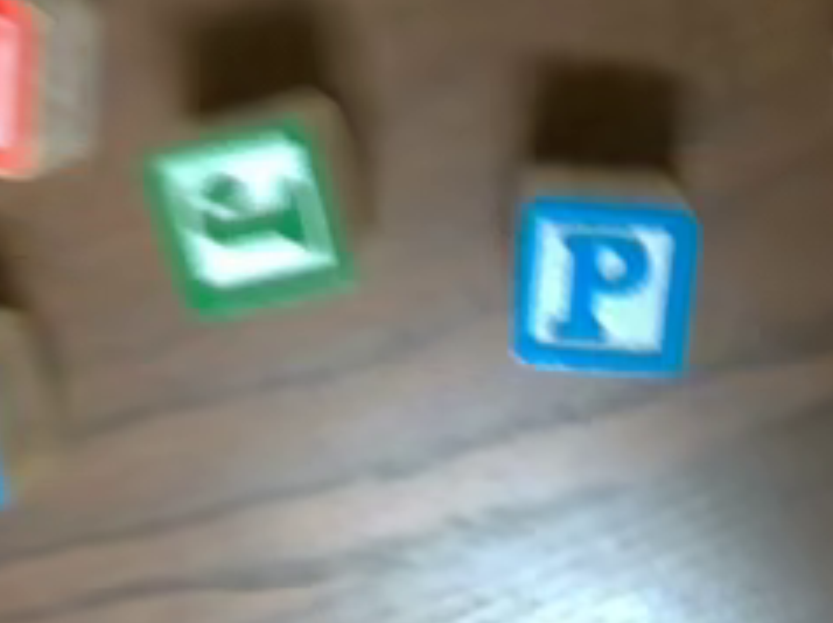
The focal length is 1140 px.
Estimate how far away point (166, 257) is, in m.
0.23
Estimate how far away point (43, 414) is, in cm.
23.2
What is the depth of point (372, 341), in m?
0.23
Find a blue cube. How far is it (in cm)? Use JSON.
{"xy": [610, 250], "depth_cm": 19.4}
